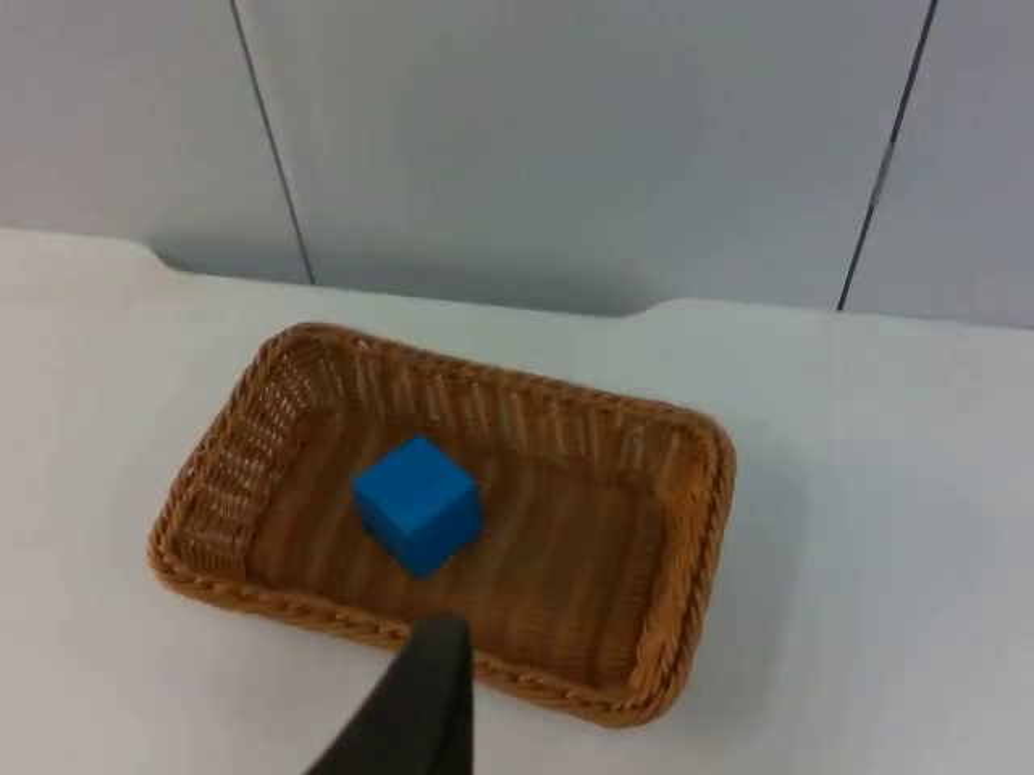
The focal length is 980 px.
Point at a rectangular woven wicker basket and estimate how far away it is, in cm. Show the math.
Location: (679, 535)
Opposite edges: (206, 431), (711, 587)
Size in pixels = sqrt((711 - 206)^2 + (587 - 431)^2) = 529 px
True size ≈ 30.3 cm
Depth = focal length * true size / size in pixels = 980 * 30.3 / 529 = 56.1 cm
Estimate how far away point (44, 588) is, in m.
0.590
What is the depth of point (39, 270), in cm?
78.0
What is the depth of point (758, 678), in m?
0.533
